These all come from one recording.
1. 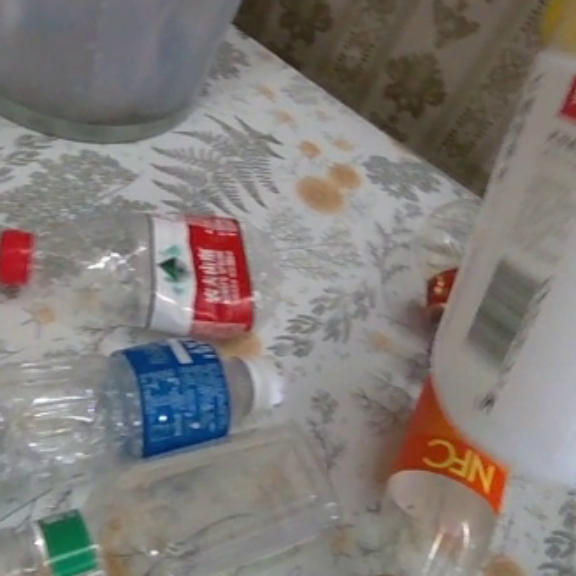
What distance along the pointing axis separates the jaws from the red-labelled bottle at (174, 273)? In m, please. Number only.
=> 0.290
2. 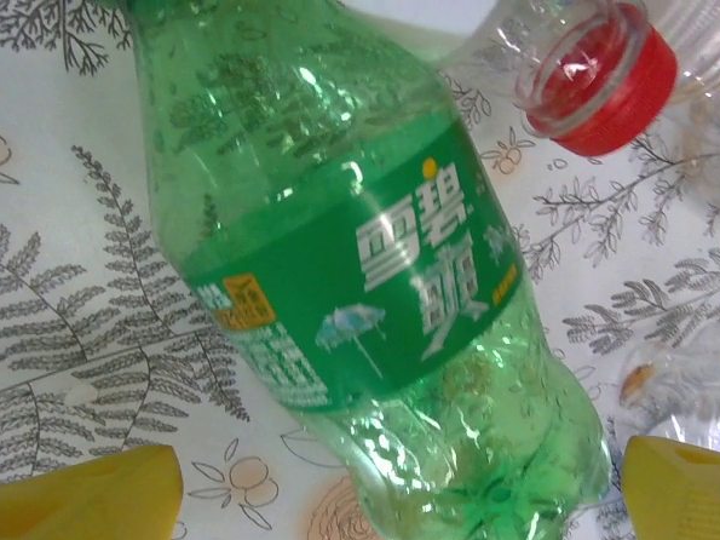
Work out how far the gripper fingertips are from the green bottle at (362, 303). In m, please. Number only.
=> 0.041
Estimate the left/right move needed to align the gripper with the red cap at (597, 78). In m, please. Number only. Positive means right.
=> 0.040
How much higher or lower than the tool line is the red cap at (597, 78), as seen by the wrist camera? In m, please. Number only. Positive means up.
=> 0.069
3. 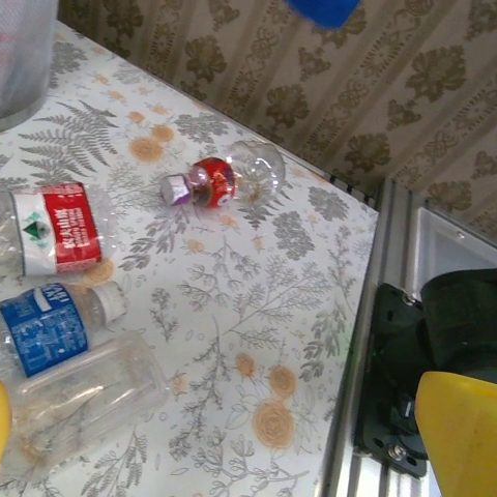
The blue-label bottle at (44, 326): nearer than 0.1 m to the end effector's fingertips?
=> No.
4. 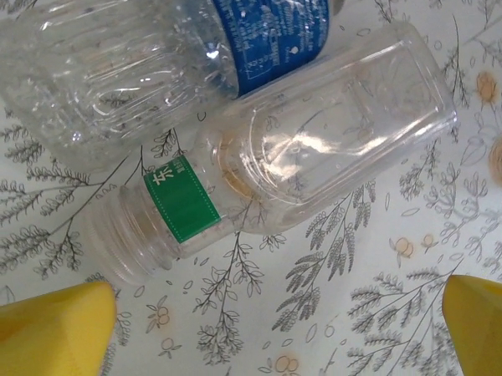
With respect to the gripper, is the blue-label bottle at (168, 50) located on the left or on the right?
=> left
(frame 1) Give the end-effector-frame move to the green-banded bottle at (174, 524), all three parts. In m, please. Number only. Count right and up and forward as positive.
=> (-0.020, -0.165, 0.142)
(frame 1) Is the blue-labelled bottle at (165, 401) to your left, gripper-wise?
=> Yes.
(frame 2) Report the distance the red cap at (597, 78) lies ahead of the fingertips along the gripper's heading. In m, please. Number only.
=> 0.035
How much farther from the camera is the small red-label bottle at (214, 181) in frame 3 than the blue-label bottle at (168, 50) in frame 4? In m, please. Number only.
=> 0.311
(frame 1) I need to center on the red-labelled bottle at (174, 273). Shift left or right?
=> left
